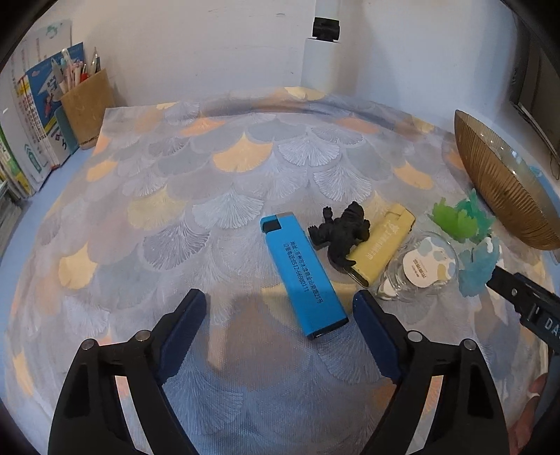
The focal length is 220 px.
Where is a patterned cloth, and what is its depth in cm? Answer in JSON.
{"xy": [160, 215], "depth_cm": 15.2}
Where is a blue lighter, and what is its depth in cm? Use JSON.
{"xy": [317, 308], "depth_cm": 10.7}
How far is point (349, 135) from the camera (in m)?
0.201
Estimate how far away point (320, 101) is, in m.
0.212
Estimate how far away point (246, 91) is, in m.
0.218
